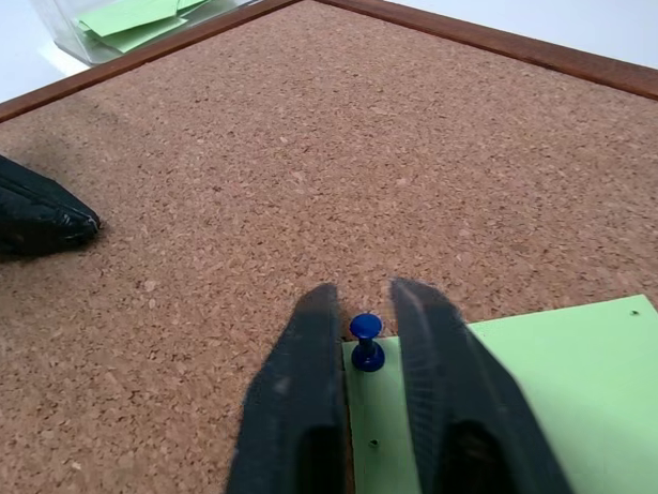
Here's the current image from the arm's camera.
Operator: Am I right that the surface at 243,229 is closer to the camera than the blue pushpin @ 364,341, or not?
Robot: no
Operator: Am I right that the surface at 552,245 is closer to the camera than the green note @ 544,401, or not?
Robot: no
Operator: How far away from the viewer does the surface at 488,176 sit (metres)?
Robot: 0.136 metres
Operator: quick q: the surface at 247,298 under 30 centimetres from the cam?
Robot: yes
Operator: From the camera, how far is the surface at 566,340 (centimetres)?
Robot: 9.5 centimetres
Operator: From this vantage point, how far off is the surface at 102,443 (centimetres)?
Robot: 9.1 centimetres
